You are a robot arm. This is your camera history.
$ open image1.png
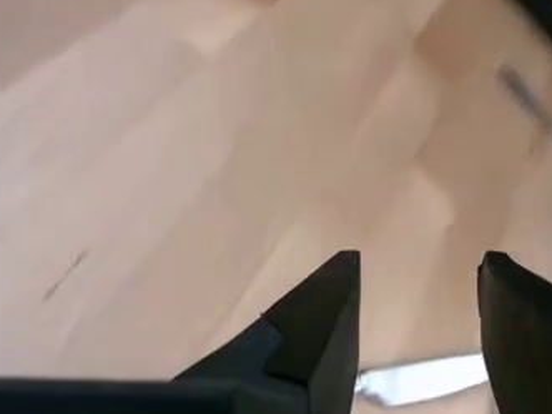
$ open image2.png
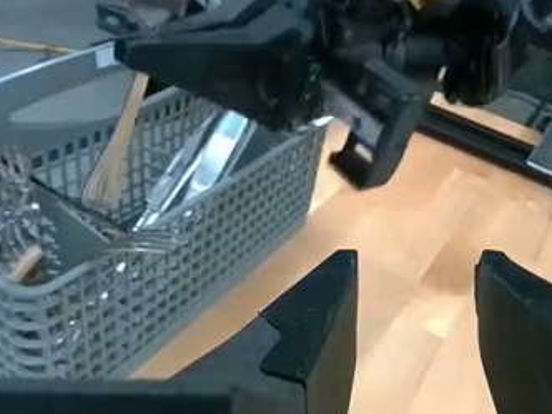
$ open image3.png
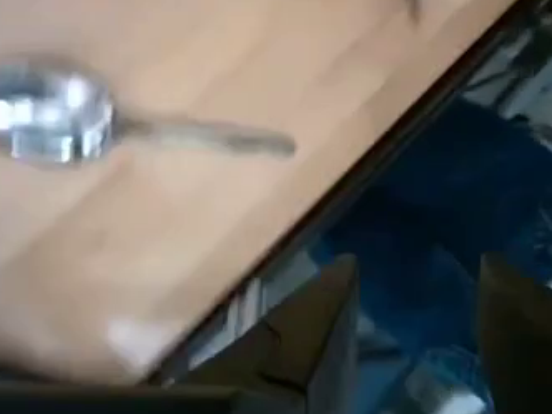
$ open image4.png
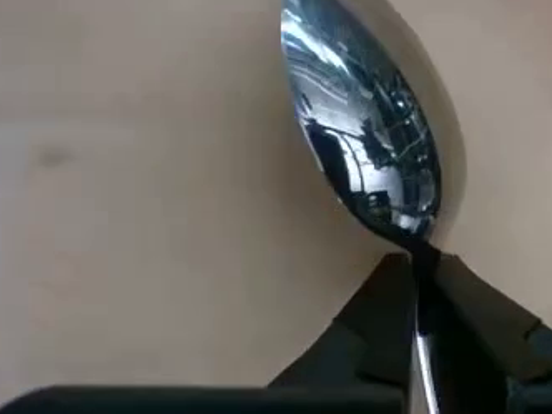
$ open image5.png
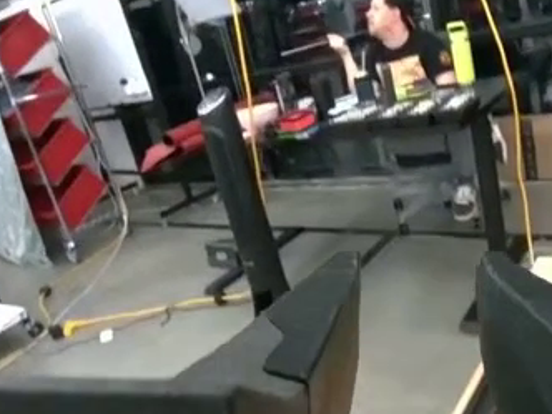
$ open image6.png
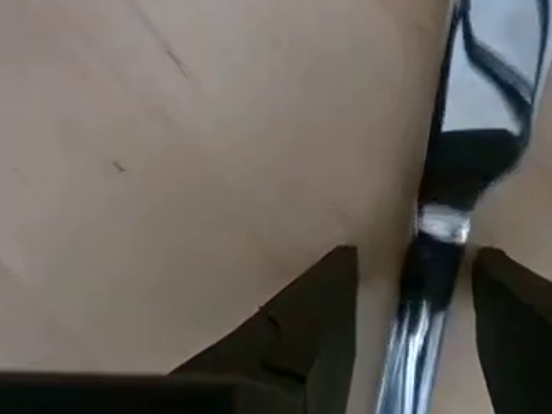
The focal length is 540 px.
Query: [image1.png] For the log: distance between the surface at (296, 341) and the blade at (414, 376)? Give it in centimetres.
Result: 25.2 cm
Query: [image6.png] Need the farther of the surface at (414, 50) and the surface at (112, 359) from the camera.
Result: the surface at (112, 359)
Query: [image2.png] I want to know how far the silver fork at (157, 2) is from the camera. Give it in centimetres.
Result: 31.7 cm
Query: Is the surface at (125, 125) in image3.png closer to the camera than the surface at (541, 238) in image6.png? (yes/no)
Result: no
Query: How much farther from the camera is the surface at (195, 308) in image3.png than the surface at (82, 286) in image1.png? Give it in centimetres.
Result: 12.3 cm
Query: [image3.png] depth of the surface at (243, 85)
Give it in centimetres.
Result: 27.6 cm
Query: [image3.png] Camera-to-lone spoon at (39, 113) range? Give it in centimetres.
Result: 22.0 cm
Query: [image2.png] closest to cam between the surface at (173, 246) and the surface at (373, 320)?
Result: the surface at (173, 246)
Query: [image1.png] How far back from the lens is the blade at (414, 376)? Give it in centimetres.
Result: 29.6 cm
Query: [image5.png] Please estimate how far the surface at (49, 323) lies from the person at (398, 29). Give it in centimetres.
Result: 222.1 cm
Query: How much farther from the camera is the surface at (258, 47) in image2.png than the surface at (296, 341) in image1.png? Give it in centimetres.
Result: 18.3 cm
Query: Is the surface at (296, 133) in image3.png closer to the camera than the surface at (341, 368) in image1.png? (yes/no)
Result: no
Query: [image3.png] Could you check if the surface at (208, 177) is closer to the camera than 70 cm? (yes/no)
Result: yes
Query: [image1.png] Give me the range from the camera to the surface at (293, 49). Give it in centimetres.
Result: 34.5 cm
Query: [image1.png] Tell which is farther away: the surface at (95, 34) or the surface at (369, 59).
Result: the surface at (369, 59)
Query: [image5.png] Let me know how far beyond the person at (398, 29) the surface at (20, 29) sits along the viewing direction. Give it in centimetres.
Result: 112.7 cm
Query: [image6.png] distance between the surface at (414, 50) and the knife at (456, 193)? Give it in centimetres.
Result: 2.8 cm
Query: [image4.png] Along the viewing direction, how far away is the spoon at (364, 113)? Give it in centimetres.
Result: 9.2 cm
